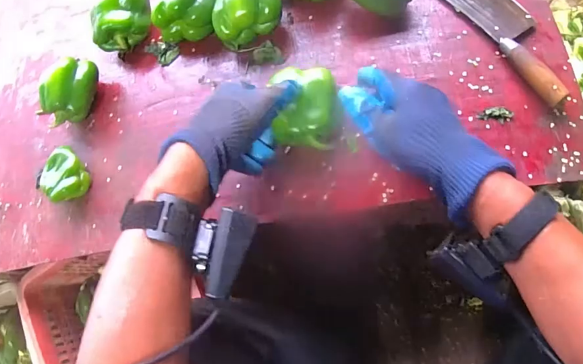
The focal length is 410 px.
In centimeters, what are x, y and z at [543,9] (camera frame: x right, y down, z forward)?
(31.9, -24.8, 43.0)

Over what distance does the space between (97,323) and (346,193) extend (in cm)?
28.2

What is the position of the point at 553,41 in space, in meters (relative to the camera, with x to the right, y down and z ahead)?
(0.322, -0.197, 0.420)

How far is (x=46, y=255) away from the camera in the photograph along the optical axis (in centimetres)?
49.3

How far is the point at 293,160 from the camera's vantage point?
0.453 m

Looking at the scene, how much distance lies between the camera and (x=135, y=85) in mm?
523

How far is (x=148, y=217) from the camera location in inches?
10.72

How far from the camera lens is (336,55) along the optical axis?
469 millimetres

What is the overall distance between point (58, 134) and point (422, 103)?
0.502 meters

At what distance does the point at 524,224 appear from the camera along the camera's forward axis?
256mm

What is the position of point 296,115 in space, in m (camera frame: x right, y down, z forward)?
(0.004, -0.067, 0.403)

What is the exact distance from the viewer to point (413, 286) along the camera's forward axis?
720mm

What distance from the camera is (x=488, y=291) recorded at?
0.290 meters

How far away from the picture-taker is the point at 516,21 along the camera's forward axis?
16.83 inches
